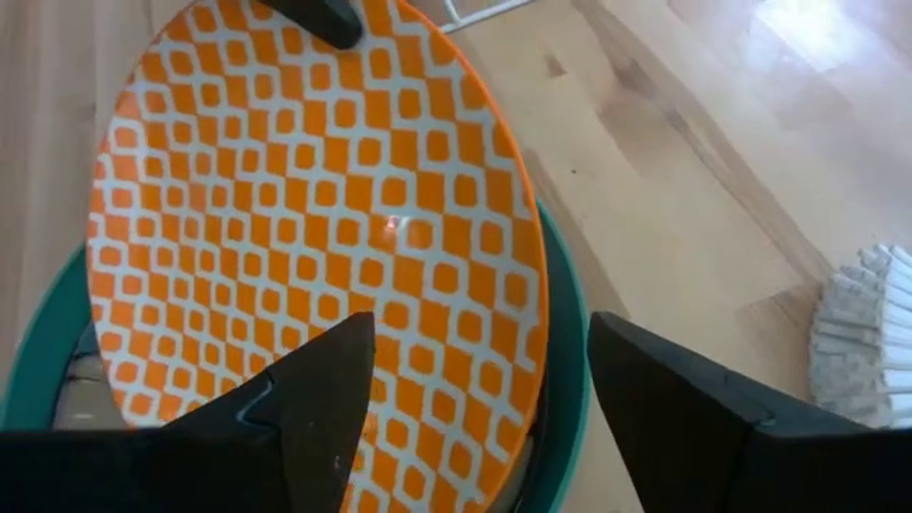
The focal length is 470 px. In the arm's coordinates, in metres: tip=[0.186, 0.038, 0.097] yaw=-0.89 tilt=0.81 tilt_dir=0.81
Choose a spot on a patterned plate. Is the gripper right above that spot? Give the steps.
Patterned plate: at (311, 193)
Going straight down, the gripper lands at: (501, 349)
Error right in the picture: about -0.066 m
Error up in the picture: about 0.060 m
Picture right, in the arm's axes = (cos(yaw), sin(yaw)) = (cos(-0.89), sin(-0.89)) = (0.629, -0.777)
Picture up, in the arm's axes = (-sin(yaw), cos(yaw)) = (0.777, 0.629)
Move = error right * picture right + error up * picture up = -0.066 * (0.629, -0.777) + 0.060 * (0.777, 0.629) = (0.005, 0.089) m
Target = tip + move = (0.186, 0.038) + (0.005, 0.089) = (0.191, 0.127) m
Distance to move = sqrt(0.005^2 + 0.089^2) = 0.089 m
Lined up (within 0.02 m)? 0.089 >= 0.02, so no
